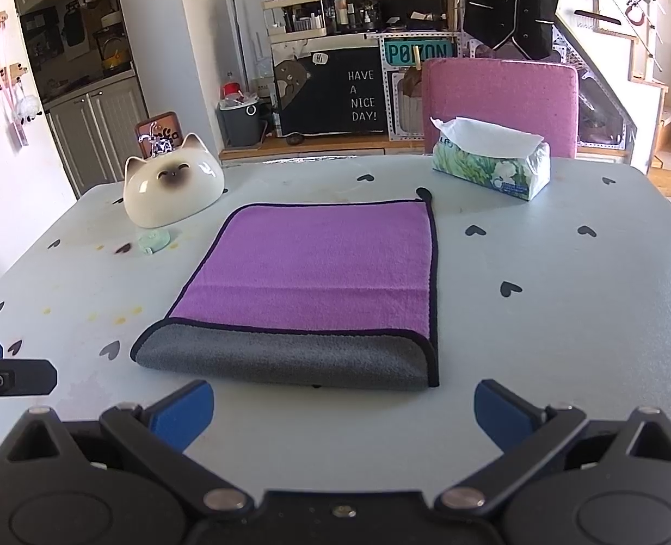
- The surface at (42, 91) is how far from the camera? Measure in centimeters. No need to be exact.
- About 246 cm from the camera.
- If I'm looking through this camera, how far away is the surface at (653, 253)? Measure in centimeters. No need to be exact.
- It's roughly 40 cm from the lens.
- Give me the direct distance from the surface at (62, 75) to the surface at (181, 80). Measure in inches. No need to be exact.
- Roughly 58 in.
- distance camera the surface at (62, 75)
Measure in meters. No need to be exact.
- 2.41 m.
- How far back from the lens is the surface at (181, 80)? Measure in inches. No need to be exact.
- It's roughly 78 in from the lens.
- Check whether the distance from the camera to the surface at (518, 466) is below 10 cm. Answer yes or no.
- yes
